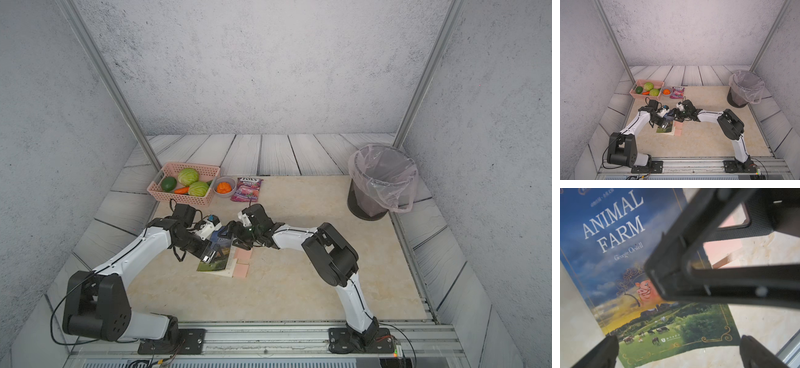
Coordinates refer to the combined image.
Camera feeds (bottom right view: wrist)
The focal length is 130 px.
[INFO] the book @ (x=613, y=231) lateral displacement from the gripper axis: Left: 6.1 centimeters
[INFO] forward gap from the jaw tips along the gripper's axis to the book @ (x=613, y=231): 6.9 centimeters
